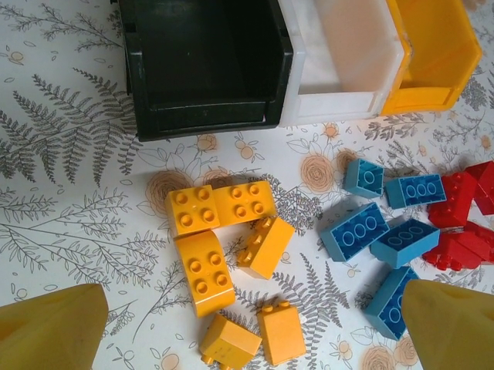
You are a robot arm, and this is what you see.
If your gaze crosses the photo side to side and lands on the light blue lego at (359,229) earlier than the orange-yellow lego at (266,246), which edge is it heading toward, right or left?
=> left
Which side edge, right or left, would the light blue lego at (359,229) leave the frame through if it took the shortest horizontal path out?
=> right
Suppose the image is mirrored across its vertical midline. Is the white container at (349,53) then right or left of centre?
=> left
